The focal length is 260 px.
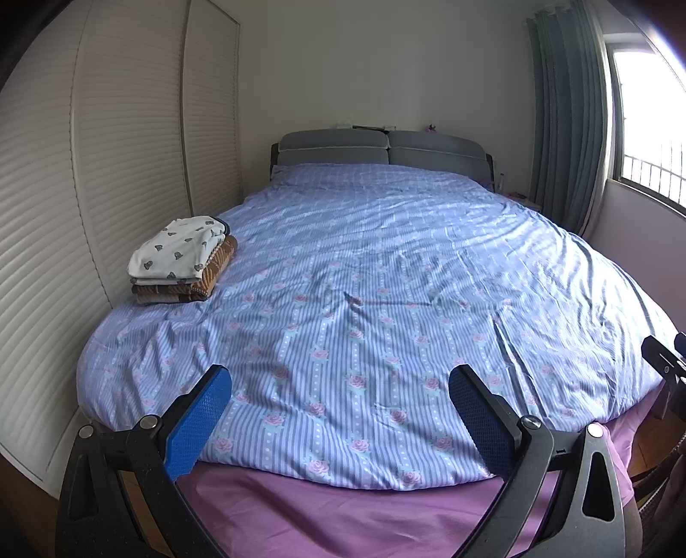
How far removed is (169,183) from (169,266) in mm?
1270

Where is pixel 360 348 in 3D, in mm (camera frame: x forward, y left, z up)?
(379, -30, -82)

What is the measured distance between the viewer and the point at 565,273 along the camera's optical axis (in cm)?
55.3

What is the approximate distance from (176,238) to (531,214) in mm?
1653

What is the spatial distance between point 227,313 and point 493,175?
239.0 cm

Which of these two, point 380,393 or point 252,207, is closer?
point 380,393

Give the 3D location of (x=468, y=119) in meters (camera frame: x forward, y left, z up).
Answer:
(1.851, -1.206, 1.610)

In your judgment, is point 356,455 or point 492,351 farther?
point 492,351

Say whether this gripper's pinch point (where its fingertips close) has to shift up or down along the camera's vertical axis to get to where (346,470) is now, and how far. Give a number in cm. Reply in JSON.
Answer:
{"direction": "down", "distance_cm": 15.0}

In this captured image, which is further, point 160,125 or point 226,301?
point 160,125

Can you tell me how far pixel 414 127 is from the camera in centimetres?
197.4

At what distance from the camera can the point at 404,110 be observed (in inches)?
74.93

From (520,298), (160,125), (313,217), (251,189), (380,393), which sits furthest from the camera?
(251,189)

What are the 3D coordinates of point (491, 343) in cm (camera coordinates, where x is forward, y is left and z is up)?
(38.1, -25.4, -8.6)

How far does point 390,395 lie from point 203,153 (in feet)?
6.657

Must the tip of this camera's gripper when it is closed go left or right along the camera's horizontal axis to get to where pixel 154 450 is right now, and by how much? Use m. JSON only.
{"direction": "left", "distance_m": 0.052}

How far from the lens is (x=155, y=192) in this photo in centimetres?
116.4

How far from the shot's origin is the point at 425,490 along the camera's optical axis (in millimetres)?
221

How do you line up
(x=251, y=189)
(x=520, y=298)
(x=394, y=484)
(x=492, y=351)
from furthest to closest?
(x=251, y=189) → (x=520, y=298) → (x=492, y=351) → (x=394, y=484)

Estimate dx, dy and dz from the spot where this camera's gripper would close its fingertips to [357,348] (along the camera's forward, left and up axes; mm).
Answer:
(249, -27, -48)

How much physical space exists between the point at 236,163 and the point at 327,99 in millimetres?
1040

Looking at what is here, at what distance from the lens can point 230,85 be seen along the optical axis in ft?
5.515

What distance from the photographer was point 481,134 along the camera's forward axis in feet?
6.255

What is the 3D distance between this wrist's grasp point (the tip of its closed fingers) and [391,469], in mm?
199

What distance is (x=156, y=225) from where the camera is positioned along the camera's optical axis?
122.0 cm

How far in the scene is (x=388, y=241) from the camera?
671mm

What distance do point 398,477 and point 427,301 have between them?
1.057ft
